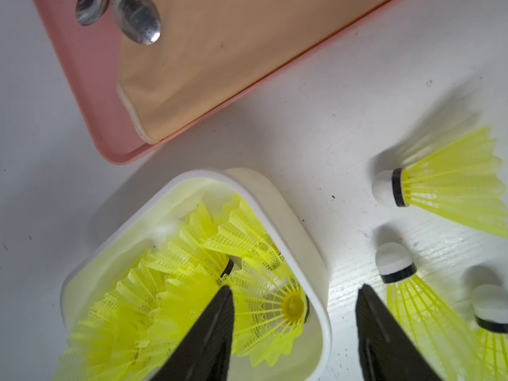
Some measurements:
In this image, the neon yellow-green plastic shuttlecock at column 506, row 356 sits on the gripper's right.
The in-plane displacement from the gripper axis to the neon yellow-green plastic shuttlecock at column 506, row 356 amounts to 14 cm right and 10 cm down.
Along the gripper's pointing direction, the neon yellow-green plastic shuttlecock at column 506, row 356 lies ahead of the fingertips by 3 cm.
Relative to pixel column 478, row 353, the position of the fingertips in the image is higher.
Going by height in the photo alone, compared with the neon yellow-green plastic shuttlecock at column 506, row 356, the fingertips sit higher.
